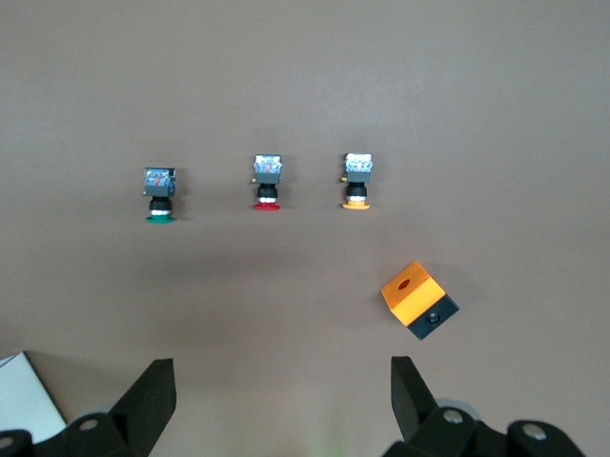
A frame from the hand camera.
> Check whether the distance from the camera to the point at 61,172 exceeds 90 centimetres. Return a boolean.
False
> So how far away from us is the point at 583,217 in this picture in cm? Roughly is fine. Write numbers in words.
Fifty-five centimetres.
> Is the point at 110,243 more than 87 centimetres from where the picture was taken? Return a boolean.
False
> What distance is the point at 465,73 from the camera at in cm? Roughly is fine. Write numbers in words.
Fifty centimetres.
